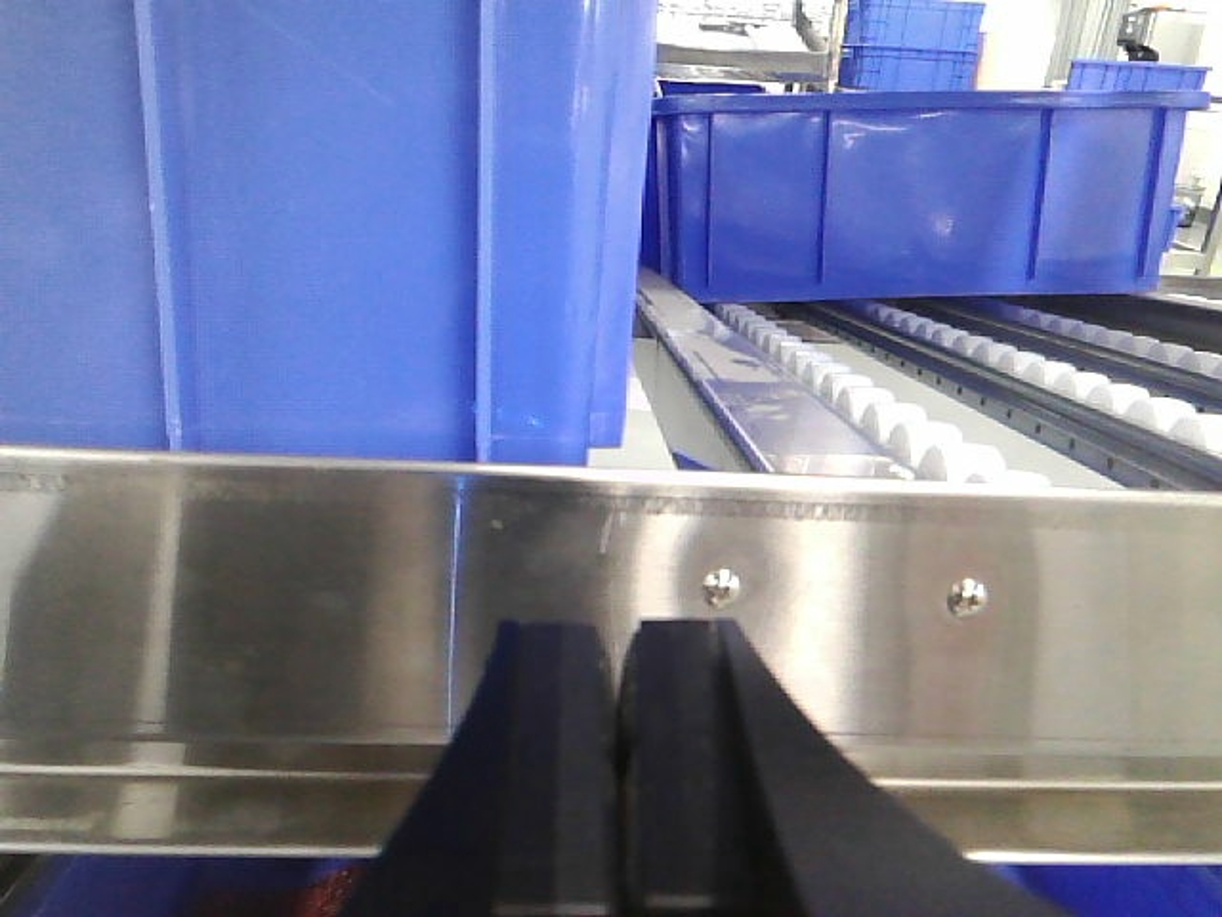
Q: Would the blue bin at <842, 195> go between two walls 0.1 m apart? True or false?
A: false
Q: length the blue bin at <842, 195> please
Reply in plain English.
A: From one end to the other, the blue bin at <842, 195> is roughly 0.477 m.
